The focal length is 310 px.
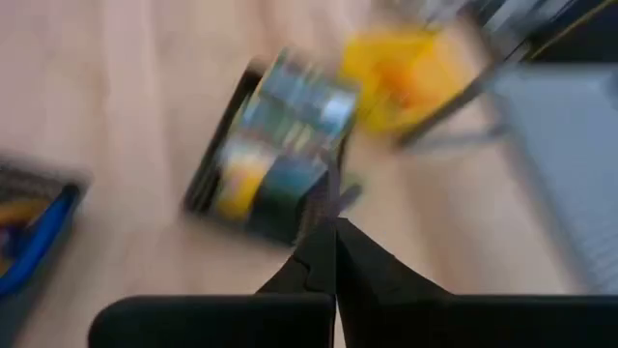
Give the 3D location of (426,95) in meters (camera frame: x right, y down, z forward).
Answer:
(0.166, -0.112, 0.431)

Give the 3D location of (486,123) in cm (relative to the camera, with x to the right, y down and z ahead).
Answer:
(27.7, -8.2, 47.8)

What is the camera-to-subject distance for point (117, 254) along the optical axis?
0.244 m

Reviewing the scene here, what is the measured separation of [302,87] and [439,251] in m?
0.246

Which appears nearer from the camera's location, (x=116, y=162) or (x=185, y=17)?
(x=116, y=162)

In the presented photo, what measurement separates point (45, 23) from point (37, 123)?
0.352ft

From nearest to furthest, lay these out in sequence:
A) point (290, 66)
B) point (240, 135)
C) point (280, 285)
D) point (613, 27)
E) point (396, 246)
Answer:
point (280, 285) < point (240, 135) < point (290, 66) < point (396, 246) < point (613, 27)

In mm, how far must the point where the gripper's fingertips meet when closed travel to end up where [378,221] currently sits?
243

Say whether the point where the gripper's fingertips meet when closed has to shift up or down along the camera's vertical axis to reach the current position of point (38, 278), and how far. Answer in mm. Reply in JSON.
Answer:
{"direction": "down", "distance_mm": 44}

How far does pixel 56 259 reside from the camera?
229 millimetres

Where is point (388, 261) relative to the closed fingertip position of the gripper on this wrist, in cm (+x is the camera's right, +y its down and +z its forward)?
(0.9, 0.1, -3.6)

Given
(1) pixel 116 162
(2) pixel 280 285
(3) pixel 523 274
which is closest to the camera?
(2) pixel 280 285

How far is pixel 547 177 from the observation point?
0.822 feet

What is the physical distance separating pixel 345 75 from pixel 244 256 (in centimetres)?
23.3

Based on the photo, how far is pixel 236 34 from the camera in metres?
0.370

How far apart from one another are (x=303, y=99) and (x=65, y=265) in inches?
8.53

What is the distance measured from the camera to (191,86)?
1.057 feet

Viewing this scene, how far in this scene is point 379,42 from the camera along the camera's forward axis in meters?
0.376

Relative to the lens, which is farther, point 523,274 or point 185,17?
point 523,274

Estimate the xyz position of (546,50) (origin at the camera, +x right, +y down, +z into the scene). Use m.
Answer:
(1.554, -0.814, 2.002)

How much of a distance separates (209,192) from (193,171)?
0.050 meters

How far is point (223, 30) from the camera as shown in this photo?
1.197 feet

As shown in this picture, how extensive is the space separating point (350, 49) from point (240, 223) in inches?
8.90

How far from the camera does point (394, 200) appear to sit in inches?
14.14

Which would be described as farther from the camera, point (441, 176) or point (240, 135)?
point (441, 176)

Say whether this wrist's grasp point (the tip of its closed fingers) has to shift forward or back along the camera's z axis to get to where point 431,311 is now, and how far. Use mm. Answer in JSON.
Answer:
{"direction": "back", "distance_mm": 67}

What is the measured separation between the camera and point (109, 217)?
25.2 centimetres
